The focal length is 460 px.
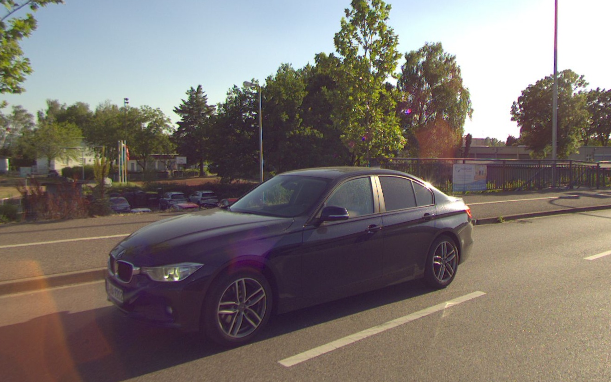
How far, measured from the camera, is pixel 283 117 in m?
39.4

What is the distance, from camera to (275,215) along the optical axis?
4.42 meters

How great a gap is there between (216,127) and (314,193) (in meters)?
38.0

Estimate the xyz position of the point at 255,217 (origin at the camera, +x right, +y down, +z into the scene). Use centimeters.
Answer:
(-47, 24, 439)

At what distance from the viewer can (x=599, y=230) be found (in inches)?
386

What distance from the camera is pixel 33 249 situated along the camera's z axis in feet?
22.6

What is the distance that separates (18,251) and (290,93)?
39.2m

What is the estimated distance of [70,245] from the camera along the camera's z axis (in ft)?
23.3

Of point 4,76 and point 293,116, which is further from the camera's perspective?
point 293,116

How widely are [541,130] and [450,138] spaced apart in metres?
20.2

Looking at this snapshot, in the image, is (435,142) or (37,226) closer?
(37,226)

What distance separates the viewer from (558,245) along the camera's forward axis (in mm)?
8149

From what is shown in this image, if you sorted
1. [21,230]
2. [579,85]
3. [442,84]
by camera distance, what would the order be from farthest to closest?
[579,85] → [442,84] → [21,230]

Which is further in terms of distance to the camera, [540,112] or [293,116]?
[540,112]

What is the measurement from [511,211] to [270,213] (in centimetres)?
961

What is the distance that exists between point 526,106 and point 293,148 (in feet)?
135

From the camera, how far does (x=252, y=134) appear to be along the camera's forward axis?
50.5 meters

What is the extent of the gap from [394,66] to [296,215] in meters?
13.1

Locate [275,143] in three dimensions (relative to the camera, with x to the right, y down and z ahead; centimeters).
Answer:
(-283, -446, 4414)

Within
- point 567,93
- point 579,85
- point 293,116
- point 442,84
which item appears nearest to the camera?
point 293,116

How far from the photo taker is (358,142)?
1632cm

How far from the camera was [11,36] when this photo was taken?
10.7 m

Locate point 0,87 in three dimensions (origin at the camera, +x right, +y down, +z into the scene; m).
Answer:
(-6.88, -2.26, 10.35)
